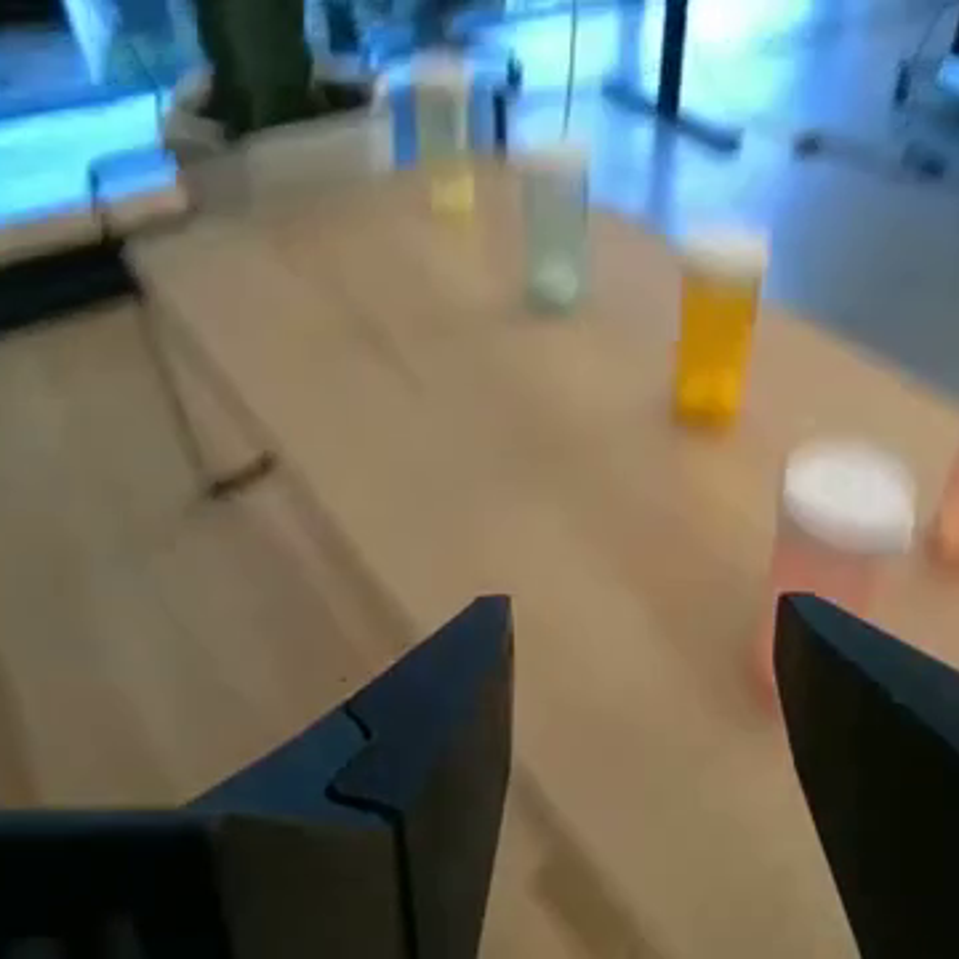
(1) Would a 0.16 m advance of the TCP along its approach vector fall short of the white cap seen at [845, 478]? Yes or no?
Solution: no
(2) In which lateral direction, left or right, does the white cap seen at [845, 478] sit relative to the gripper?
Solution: right
